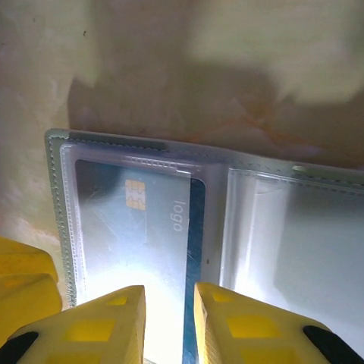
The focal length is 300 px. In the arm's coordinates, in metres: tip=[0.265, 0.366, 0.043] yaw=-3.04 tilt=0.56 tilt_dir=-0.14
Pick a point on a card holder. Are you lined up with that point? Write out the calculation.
Card holder: pixel (55, 190)
Going straight down, the gripper lands at: (192, 272)
Offset right in the image ~ -0.079 m
Offset up in the image ~ 0.017 m
Image right, in the arm's axes = (cos(yaw), sin(yaw)) = (cos(-3.04), sin(-3.04)) = (-0.995, -0.101)
Image up, in the arm's axes = (-sin(yaw), cos(yaw)) = (0.101, -0.995)
Move = offset right * image right + offset up * image up = -0.079 * (-0.995, -0.101) + 0.017 * (0.101, -0.995) = (0.080, -0.009) m
New position = tip + move = (0.265, 0.366) + (0.080, -0.009) = (0.345, 0.357) m
Length of the move = sqrt(0.080**2 + (-0.009)**2) = 0.081 m
Lined up (within 0.02 m)? 0.081 >= 0.02, so no
